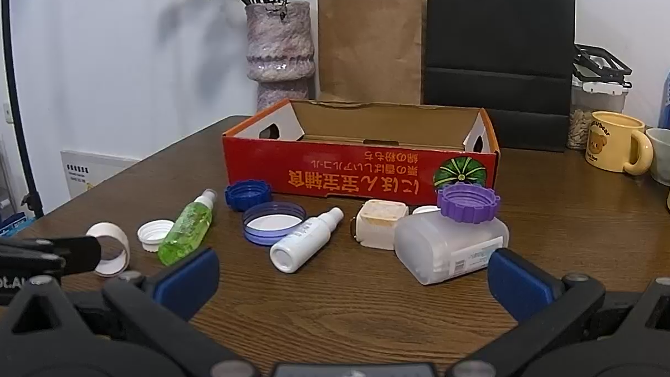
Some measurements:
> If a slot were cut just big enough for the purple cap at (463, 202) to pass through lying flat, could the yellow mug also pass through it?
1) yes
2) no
2
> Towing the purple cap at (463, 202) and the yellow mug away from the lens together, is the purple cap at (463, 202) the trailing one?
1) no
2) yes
2
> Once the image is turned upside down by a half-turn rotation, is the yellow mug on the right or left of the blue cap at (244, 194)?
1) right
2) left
2
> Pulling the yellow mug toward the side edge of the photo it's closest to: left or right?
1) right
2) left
1
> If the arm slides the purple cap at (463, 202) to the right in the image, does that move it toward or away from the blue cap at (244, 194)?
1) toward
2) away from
2
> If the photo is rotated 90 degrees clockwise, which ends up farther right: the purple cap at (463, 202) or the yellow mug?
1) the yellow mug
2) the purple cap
1
